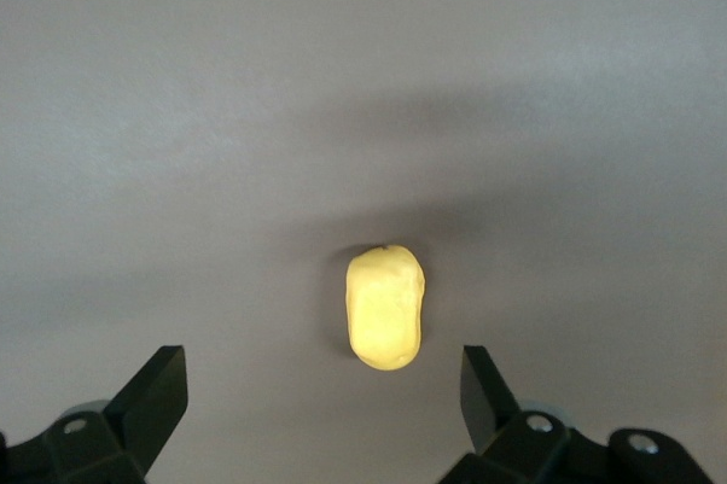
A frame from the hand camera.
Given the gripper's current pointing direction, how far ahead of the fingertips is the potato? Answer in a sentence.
The forward offset of the potato from the gripper's fingertips along the tool axis is 14.0 cm.
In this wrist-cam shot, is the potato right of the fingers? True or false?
True
